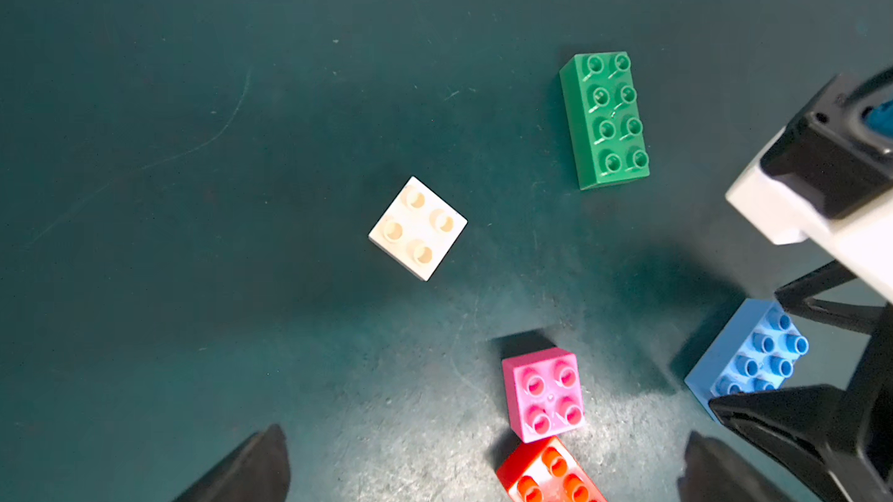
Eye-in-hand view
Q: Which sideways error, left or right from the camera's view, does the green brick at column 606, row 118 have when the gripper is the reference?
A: Right
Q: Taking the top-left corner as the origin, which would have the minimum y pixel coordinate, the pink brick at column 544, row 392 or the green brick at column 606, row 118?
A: The green brick
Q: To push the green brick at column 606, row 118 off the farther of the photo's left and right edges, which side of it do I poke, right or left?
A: Right
